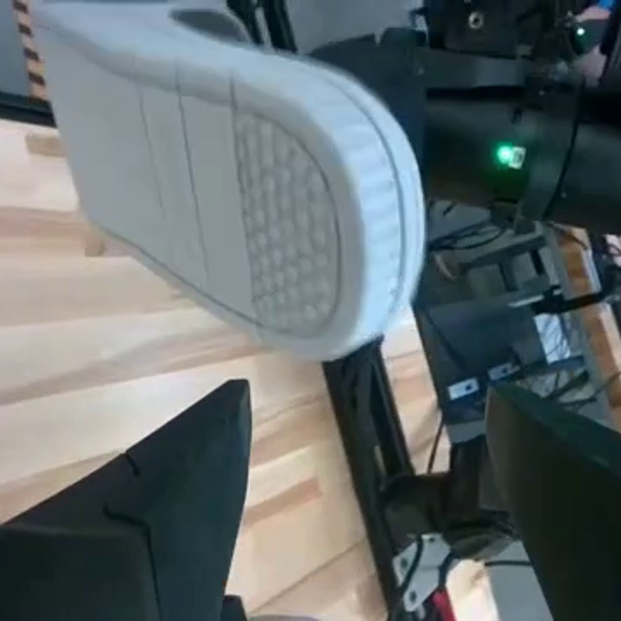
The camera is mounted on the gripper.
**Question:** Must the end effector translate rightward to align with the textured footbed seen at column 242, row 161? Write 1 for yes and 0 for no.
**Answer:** 0

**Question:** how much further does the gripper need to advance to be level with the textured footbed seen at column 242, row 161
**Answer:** About 56 millimeters along the axis.

